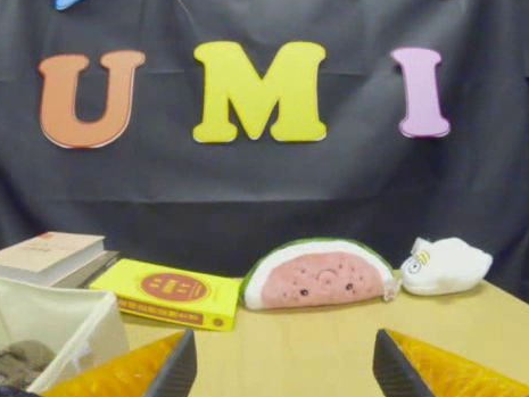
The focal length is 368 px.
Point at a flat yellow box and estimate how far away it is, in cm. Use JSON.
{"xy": [171, 294], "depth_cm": 59.8}
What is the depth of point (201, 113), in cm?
96.9
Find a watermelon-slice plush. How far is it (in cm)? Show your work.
Pixel: (319, 276)
Edge pixels: (247, 278), (391, 268)
Apparent size = sqrt((391 - 247)^2 + (278 - 268)^2) = 144 px
True size: about 27.7 cm
Depth = focal length * true size / apparent size = 368 * 27.7 / 144 = 70.8 cm
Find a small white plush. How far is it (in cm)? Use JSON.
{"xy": [444, 265], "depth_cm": 68.4}
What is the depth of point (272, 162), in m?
0.99
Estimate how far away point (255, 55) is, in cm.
98.9
